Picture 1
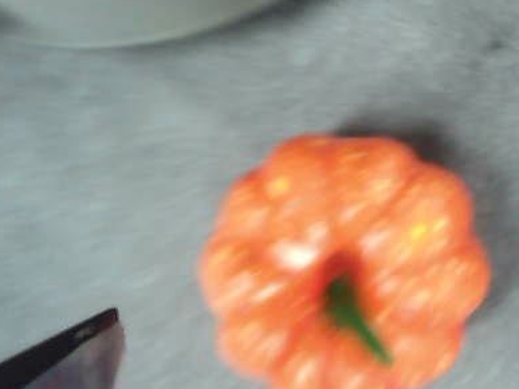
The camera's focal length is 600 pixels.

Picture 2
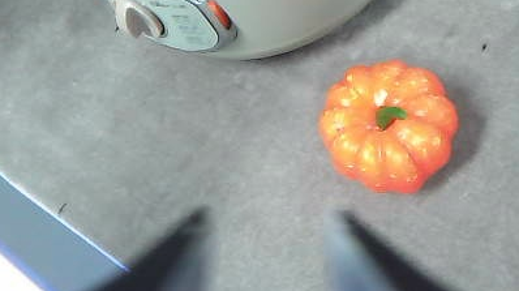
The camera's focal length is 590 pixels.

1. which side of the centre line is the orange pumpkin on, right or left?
right
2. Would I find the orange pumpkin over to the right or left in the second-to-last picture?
right
